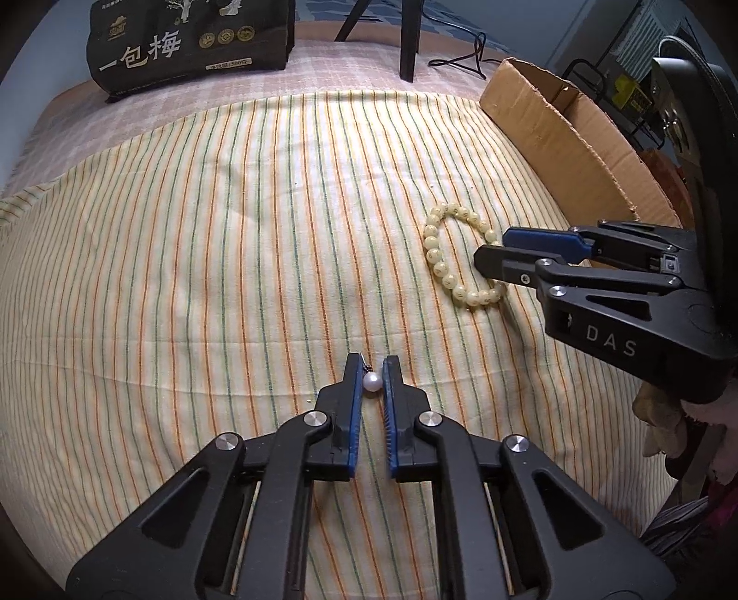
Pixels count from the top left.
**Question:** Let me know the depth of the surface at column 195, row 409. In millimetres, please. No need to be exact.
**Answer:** about 99mm

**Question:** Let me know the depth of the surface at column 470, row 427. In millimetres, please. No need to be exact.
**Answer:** about 119mm

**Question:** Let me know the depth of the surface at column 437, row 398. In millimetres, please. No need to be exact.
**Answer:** about 122mm

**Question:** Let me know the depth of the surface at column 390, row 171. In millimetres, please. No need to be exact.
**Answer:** about 166mm

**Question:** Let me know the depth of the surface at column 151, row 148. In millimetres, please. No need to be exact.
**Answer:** about 141mm

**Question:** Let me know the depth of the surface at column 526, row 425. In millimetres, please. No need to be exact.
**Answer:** about 124mm

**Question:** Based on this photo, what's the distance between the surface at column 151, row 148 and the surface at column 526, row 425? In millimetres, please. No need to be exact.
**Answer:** about 301mm

